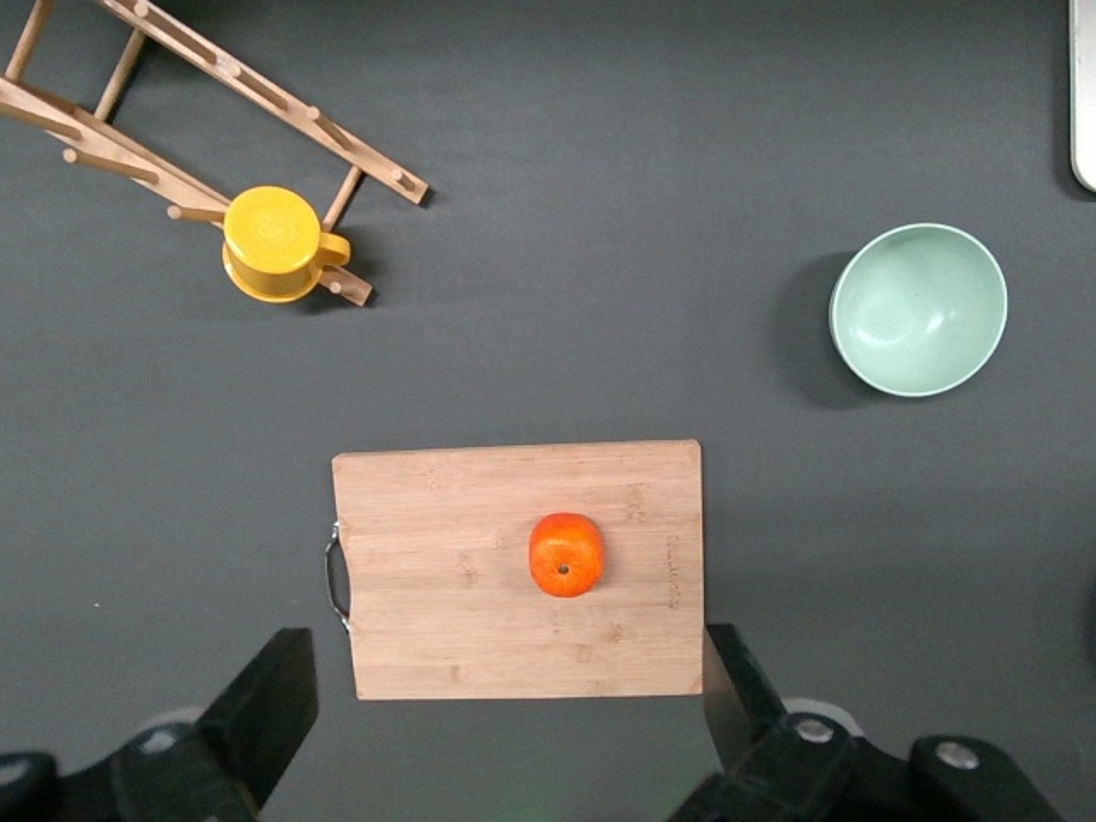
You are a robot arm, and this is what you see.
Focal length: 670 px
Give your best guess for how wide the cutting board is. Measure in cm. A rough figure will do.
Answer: 32 cm
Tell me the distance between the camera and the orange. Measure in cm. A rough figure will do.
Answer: 54 cm
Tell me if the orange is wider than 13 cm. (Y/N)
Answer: N
